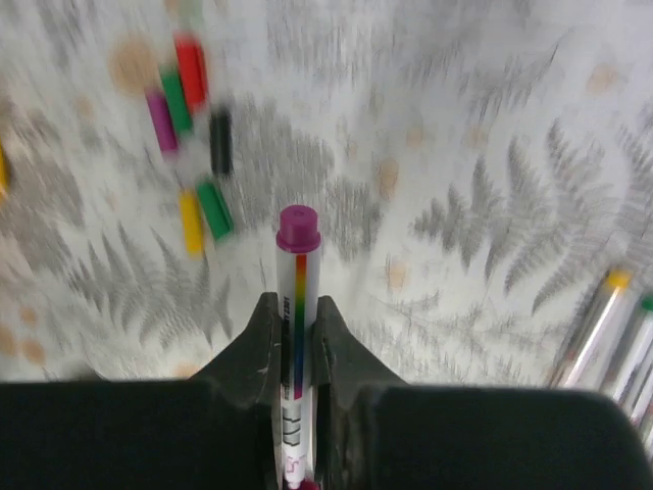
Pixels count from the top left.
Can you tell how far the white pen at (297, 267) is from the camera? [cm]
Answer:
10.5
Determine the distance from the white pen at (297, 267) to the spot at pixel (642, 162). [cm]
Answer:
19.8
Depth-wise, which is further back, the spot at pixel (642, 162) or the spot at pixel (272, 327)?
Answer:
spot at pixel (642, 162)
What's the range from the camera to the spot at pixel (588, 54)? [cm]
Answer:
21.1
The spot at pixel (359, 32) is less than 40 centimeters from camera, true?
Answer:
Yes.
